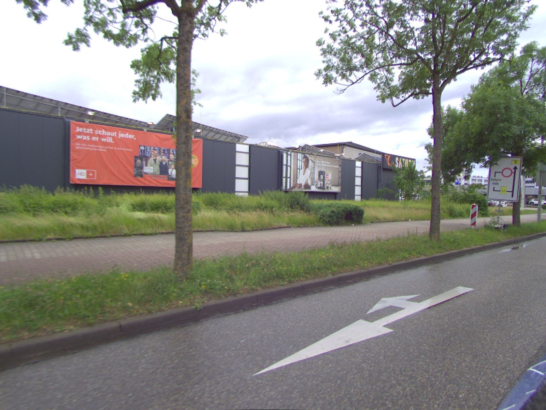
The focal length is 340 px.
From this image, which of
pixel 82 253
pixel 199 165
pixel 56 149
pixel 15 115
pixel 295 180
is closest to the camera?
pixel 82 253

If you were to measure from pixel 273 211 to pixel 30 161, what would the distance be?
1261 centimetres

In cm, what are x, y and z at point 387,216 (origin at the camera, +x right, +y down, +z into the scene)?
(687, 67, 2046)

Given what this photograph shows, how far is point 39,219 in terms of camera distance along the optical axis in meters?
9.57

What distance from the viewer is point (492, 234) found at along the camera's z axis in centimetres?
1330

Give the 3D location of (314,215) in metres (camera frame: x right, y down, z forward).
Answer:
(2.01, 0.48, 16.39)

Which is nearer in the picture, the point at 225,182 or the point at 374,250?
the point at 374,250

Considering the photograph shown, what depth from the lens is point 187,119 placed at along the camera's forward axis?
17.1 ft

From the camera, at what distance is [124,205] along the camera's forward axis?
13221 mm

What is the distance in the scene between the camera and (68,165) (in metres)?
18.0

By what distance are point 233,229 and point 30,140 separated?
1226 centimetres

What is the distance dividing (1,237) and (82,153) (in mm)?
10858

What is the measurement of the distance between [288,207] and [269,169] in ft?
37.6

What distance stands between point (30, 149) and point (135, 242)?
12199mm

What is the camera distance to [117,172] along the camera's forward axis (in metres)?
19.4

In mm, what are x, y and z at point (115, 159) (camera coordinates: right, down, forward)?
(-9094, -2504, 19344)

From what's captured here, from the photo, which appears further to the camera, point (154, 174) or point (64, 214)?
point (154, 174)

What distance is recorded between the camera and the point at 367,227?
15.7 meters

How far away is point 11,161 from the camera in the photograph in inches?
648

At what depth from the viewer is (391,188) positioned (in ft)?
119

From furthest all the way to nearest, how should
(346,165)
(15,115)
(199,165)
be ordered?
(346,165), (199,165), (15,115)

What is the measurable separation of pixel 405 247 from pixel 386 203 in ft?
61.8

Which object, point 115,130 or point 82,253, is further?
point 115,130
